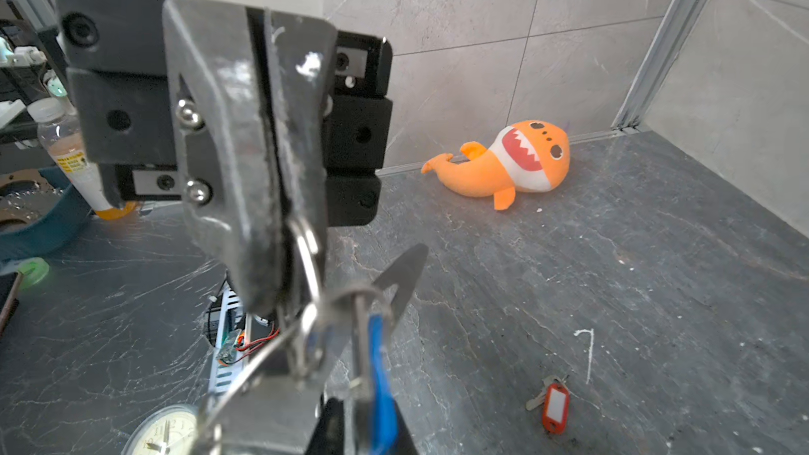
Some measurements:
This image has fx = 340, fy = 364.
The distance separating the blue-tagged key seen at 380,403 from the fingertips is 14 millimetres.
